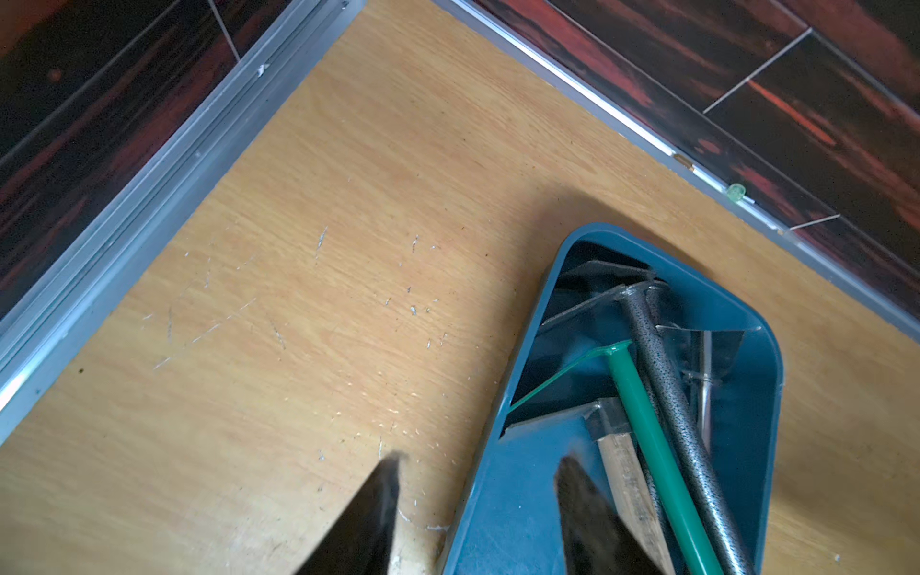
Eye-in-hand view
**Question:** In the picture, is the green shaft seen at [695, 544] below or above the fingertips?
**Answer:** below

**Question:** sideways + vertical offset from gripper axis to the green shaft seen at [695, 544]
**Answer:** right 170 millimetres and down 182 millimetres

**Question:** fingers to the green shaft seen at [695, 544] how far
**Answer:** 259 millimetres

